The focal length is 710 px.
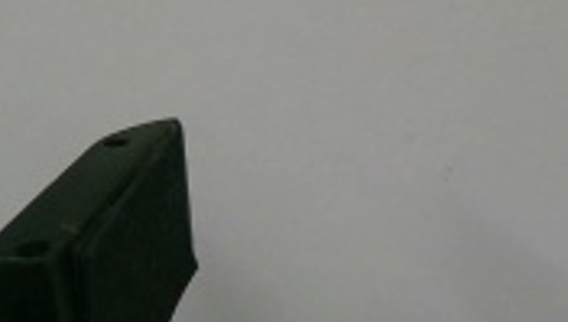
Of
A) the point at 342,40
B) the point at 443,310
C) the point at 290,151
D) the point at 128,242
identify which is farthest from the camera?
the point at 342,40

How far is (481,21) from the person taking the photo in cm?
22.1

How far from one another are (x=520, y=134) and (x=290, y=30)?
0.240ft

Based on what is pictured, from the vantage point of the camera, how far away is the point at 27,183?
0.17 m

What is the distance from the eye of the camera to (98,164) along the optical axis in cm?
8.8

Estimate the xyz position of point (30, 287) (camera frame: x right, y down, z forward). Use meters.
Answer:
(-0.023, 0.012, 0.069)

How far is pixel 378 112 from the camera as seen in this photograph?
0.19 metres

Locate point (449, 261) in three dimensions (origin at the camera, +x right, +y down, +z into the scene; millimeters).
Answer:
(39, 23, 162)

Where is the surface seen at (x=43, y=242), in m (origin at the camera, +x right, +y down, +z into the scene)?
(-0.023, 0.008, 0.071)

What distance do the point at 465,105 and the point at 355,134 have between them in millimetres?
36

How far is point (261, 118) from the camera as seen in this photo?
18.5cm

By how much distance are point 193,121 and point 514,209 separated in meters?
0.08

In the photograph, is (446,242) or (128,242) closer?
(128,242)

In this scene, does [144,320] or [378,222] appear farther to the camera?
[378,222]

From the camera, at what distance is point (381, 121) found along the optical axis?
188 mm

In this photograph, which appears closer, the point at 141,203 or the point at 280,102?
the point at 141,203

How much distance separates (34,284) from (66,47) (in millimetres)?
137

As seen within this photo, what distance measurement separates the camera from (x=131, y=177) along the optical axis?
0.278 ft

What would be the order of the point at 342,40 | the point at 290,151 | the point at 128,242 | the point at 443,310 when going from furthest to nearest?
the point at 342,40 > the point at 290,151 > the point at 443,310 > the point at 128,242

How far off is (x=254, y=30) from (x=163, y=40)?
1.01 inches

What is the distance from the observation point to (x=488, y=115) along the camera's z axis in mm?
194

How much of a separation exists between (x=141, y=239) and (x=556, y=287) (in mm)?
112

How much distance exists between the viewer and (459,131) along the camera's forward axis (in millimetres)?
189
